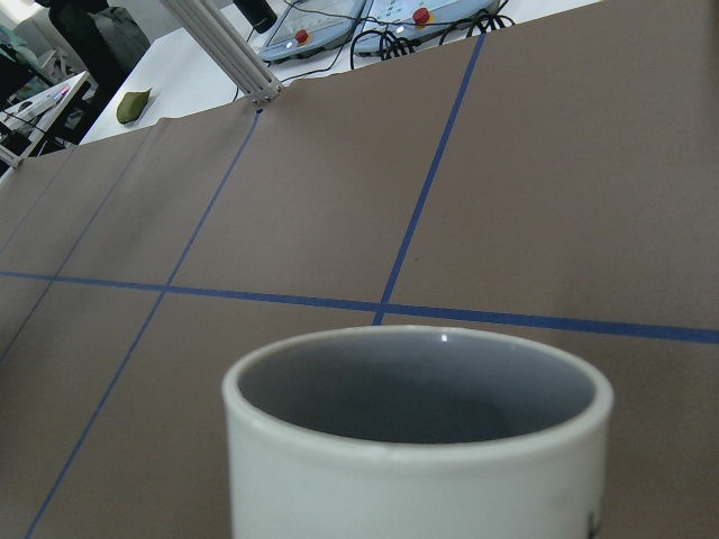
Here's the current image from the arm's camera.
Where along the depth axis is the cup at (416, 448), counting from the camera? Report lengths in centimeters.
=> 8.7 cm
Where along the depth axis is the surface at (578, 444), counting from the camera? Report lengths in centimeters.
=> 10.7 cm
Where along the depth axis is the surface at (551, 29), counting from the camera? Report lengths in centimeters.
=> 63.4 cm
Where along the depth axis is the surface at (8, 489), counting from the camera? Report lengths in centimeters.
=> 72.1 cm
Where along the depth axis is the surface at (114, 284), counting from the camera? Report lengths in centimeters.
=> 88.5 cm
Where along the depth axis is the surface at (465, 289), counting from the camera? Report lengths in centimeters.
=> 48.4 cm
